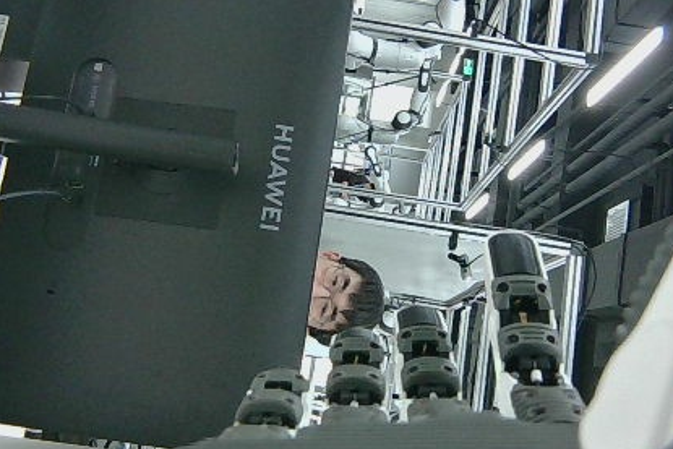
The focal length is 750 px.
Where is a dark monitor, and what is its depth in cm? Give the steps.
Location: (140, 299)
Opposite edges: (10, 158), (321, 205)
Apparent span = √((321 - 10)² + (205 - 158)²) = 315 px
Real span ≈ 31.3 cm
Depth = focal length × real span / apparent span = 750 × 31.3 / 315 = 74.5 cm
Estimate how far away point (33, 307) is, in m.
0.71
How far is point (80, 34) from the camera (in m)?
0.77
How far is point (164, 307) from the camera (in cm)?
70.9
